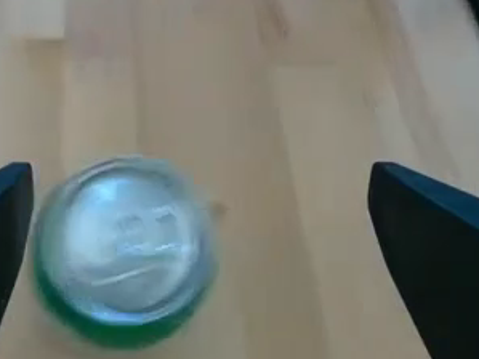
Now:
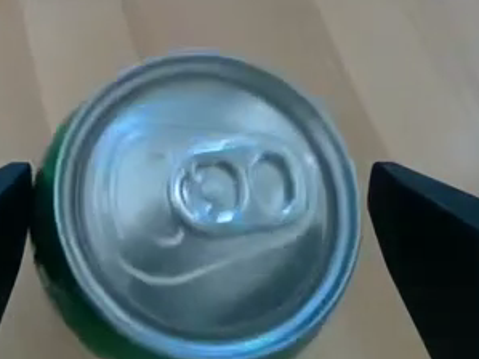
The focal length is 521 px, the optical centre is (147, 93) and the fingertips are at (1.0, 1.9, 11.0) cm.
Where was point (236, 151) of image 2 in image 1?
[146, 215]
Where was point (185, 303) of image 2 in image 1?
[112, 293]
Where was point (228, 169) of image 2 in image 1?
[140, 223]
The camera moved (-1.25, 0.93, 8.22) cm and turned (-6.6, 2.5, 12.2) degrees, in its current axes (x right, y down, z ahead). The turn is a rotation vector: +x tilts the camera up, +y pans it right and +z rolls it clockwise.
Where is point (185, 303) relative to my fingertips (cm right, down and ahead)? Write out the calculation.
In image 1: (112, 293)
Lens distortion: small
Without the rotation = (112, 293) rotated by (6.6, -2.5, -12.2) degrees = (126, 233)
Parallax in y = 233 - 303 = -70 px
Pixels from centre = 233 - 93 = 140 px
Depth = (focal length × move down - pixels from centre × move ahead) / parallax = (521 × 0.93 - 140 × 8.22) / (-70) = (484.53 - 1150.8) / (-70) = -666.27 / (-70) = 9.5 cm
Right of the camera = (x - centre x) × depth / focal length = (185 - 147) × 9.5 / 521 = 0.7 cm
Down from the camera = (y - centre y) × depth / focal length = (303 - 93) × 9.5 / 521 = 3.8 cm
Offset = (right, down, depth) - fingertips = (0.7, 3.8, 9.5) - (1.0, 1.9, 11.0) = (-0.3, 1.9, -1.5) cm
Between the fingers? maybe
